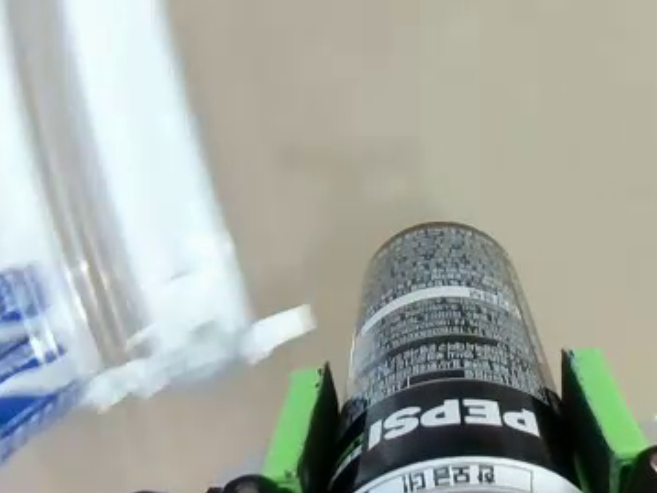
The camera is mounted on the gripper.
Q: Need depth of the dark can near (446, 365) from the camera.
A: 133 millimetres
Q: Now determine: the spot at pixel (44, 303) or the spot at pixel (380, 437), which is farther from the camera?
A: The spot at pixel (44, 303)
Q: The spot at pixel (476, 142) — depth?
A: 414 millimetres
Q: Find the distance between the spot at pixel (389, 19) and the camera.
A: 410 millimetres
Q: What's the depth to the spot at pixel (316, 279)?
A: 423 millimetres
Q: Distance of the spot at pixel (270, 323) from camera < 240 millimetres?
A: No
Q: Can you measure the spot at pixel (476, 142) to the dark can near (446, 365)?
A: 304 millimetres
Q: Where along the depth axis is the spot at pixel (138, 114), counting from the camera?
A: 415 millimetres
